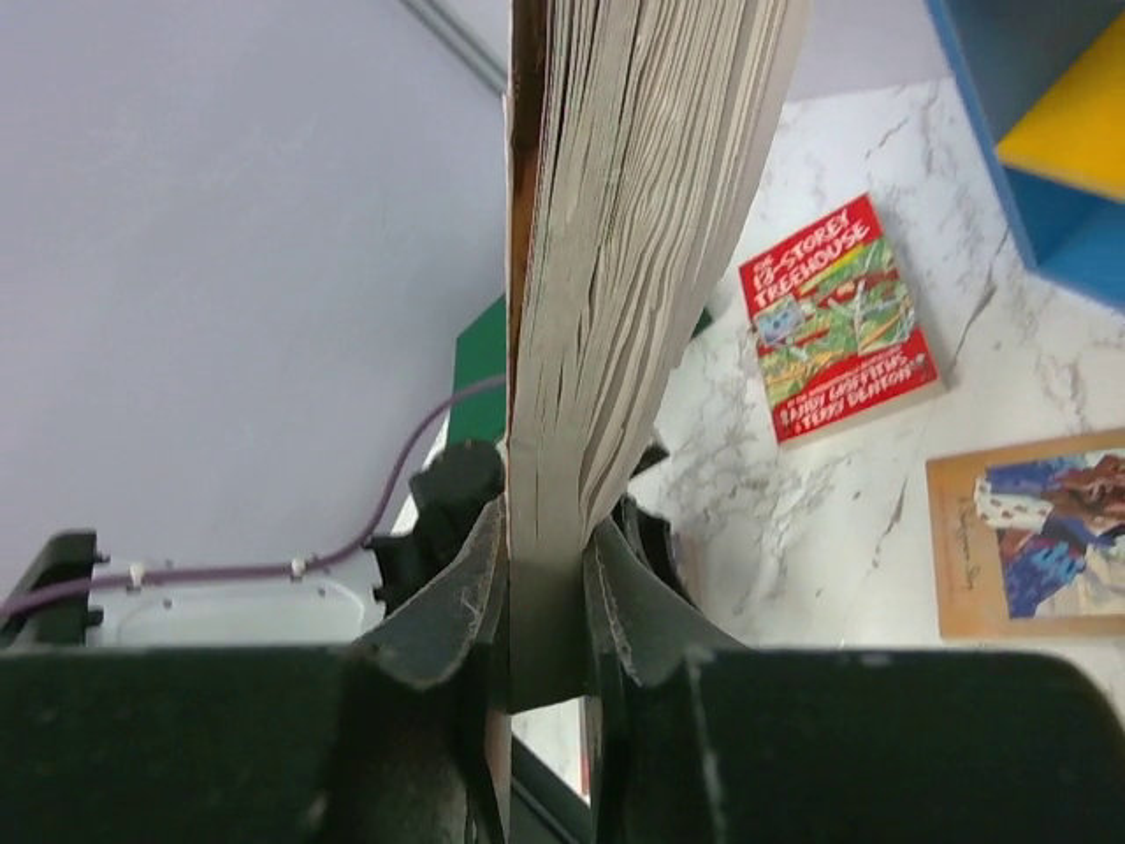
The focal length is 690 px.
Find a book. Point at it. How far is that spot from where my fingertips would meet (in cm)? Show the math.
Where the fingertips would meet: pixel (550, 519), depth ~ 14.9 cm
Book: pixel (846, 356), depth ~ 54.8 cm
Ahead = object depth - fingertip depth = 54.8 - 14.9 = 39.9 cm
Right of the fingertips ~ 23.2 cm
Down from the fingertips ~ -7.5 cm
Total distance = sqrt(ahead**2 + right**2 + down**2) = sqrt(39.9**2 + 23.2**2 + (-7.5)**2) = 46.8 cm
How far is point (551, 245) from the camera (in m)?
0.107
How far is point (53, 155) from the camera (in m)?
0.651
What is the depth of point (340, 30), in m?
0.786
